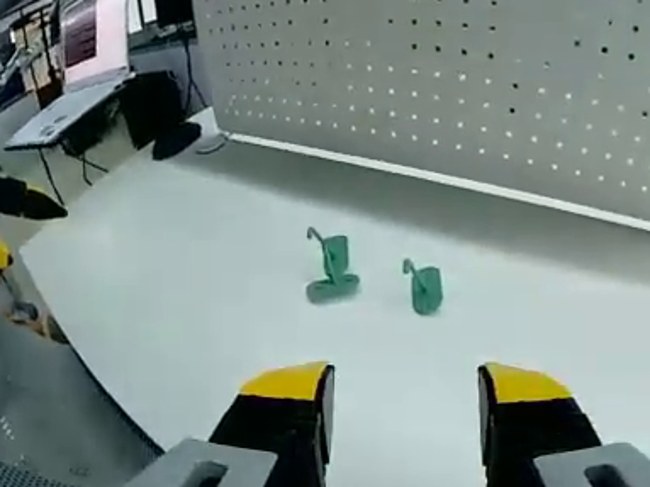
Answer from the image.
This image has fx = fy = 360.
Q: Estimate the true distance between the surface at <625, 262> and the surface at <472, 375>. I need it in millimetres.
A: 196 mm
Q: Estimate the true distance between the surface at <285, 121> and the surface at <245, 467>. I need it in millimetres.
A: 458 mm
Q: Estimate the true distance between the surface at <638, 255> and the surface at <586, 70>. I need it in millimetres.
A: 190 mm
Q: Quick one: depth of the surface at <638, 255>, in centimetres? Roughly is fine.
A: 25 cm
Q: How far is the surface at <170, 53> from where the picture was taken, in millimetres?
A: 2270 mm
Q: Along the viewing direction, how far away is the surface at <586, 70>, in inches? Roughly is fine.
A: 9 in
